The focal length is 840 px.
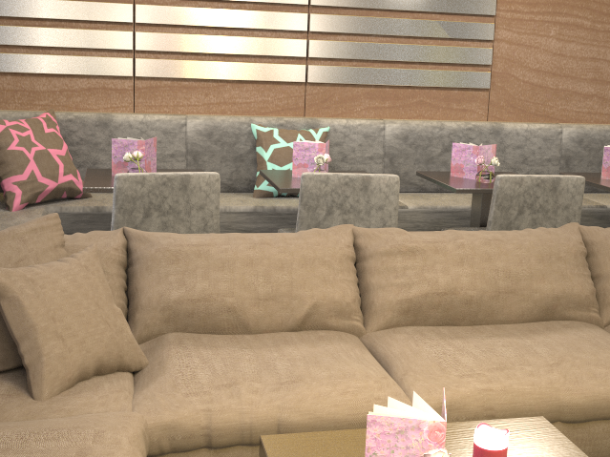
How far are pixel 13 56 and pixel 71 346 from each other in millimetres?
2587

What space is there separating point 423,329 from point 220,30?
95.1 inches

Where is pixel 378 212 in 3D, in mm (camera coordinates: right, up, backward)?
(280, 62, -3202)

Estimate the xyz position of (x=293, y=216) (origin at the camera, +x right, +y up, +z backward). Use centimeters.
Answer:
(-5, 6, -409)

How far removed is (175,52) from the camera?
4.36 meters

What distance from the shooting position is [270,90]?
450 centimetres

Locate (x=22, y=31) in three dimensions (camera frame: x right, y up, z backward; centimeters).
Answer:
(-139, 97, -417)

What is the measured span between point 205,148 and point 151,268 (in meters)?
1.98

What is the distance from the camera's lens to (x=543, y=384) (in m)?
2.18

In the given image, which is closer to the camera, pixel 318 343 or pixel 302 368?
pixel 302 368

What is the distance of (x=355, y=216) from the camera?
3.20m

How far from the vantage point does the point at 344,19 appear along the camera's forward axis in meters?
4.49

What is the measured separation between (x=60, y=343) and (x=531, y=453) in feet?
3.59

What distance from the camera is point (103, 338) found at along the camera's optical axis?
2.11 meters

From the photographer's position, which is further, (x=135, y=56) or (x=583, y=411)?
(x=135, y=56)

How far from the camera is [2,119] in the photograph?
4088 mm

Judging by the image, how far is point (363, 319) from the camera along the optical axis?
2.55 meters

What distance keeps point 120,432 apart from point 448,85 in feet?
11.0

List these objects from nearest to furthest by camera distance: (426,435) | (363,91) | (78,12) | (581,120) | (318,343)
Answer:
(426,435) < (318,343) < (78,12) < (363,91) < (581,120)

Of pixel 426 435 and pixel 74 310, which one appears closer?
pixel 426 435

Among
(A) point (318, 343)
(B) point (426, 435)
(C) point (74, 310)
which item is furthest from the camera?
(A) point (318, 343)

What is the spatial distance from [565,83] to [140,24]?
243cm

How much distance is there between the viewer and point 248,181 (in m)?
4.40
